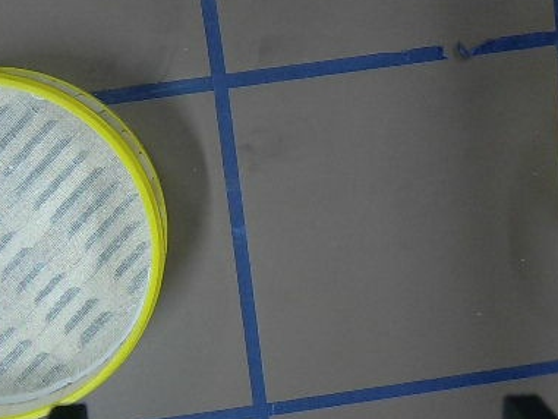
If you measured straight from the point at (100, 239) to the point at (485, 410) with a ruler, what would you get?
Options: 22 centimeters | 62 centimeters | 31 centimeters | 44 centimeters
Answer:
31 centimeters
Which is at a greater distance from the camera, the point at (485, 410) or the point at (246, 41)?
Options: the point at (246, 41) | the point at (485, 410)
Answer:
the point at (485, 410)
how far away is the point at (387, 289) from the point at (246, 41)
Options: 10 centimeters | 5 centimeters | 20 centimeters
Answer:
20 centimeters
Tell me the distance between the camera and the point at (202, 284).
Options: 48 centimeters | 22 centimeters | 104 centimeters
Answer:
48 centimeters
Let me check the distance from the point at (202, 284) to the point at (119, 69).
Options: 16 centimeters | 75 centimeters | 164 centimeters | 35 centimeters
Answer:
16 centimeters
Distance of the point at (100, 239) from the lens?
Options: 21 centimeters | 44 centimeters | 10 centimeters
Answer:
44 centimeters
